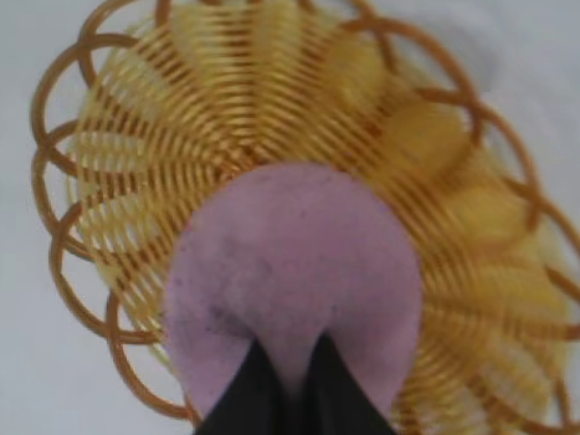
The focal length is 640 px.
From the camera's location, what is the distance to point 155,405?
22.7 centimetres

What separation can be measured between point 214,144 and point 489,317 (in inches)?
3.80

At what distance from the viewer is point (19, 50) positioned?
8.63 inches

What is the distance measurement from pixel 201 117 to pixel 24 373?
11.9cm

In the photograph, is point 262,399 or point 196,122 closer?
point 262,399

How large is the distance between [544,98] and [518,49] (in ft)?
0.06

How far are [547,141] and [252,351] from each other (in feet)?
0.45

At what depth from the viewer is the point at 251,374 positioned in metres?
0.10

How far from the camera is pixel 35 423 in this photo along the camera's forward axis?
9.27 inches

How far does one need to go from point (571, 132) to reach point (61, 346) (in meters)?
0.19

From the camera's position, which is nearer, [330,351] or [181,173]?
[330,351]

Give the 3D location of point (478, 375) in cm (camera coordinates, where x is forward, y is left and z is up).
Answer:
(19.1, -5.6, -4.7)

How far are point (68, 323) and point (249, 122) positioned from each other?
10.2cm

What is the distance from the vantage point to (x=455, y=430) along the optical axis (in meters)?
0.19

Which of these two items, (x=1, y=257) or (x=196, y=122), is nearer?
(x=196, y=122)

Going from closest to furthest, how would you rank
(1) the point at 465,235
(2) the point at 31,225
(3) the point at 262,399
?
(3) the point at 262,399
(1) the point at 465,235
(2) the point at 31,225

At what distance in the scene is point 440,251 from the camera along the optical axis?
0.19 metres

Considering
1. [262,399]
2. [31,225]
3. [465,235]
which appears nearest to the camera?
[262,399]

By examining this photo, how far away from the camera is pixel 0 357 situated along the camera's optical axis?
9.21 inches

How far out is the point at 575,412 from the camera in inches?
8.27

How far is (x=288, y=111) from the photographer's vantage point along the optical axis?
0.19 m

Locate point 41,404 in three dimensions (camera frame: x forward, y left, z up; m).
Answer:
(0.234, 0.090, -0.068)

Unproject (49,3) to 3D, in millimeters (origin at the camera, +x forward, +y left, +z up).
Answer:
(216, 81, 72)
